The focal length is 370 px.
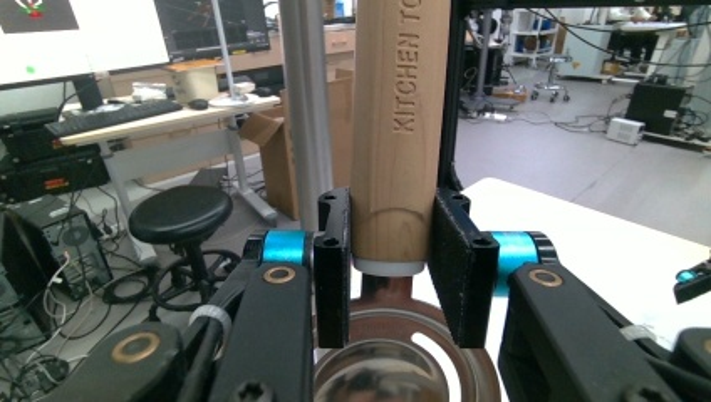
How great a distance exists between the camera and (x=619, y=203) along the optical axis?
2.046 metres

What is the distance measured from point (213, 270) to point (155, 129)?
0.588 meters

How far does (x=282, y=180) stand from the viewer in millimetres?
1923

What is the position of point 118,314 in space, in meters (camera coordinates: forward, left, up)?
(1.408, 0.927, -0.441)

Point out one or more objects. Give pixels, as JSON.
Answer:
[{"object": "bowl", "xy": [394, 369]}, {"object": "handle", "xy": [394, 126]}]

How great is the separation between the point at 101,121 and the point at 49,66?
272 mm

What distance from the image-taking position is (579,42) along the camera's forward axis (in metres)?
4.519

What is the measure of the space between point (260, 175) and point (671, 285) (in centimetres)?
230.0

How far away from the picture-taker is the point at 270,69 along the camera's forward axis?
277.6 cm

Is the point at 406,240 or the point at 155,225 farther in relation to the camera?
the point at 155,225

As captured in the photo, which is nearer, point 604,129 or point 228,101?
point 228,101

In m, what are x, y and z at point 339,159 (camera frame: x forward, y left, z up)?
(2.059, 0.092, 0.232)

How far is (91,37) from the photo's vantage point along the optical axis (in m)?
1.419

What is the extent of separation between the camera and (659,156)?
2618mm

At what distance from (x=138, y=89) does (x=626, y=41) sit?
4.987m

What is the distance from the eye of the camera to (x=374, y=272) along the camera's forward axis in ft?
0.325

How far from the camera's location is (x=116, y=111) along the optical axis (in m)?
1.512

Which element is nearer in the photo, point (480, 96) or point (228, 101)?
point (228, 101)
